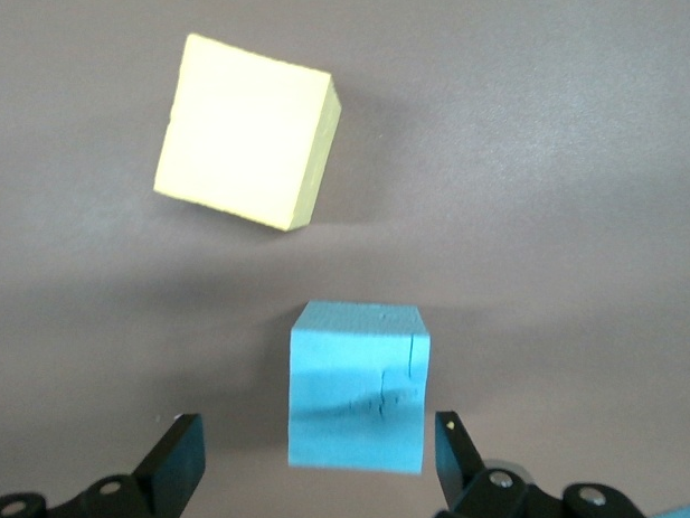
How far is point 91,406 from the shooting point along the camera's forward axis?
9.83 inches

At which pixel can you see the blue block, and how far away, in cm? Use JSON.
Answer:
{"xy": [359, 385], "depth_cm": 18.3}

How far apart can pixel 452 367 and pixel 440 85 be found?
0.149 meters

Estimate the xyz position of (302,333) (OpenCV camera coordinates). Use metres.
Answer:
(-0.018, 0.031, 0.182)

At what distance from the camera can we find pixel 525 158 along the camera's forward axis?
8.73 inches

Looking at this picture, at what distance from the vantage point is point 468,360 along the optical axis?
23.5 cm

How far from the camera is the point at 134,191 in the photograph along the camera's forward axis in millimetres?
235

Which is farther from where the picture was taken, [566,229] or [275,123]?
[566,229]

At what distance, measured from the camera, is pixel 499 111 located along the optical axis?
220 millimetres

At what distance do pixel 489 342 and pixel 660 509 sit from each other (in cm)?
13.6

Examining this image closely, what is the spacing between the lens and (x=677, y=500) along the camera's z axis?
236 mm

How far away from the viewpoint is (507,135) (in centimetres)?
22.1

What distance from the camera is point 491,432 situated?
0.238 meters

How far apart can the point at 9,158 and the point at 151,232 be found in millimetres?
88

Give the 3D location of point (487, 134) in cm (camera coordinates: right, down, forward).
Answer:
(7.3, -6.4, 22.2)

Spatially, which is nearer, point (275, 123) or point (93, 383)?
point (275, 123)

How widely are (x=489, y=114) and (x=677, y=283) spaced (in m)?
0.133

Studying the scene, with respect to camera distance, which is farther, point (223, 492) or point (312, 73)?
point (223, 492)
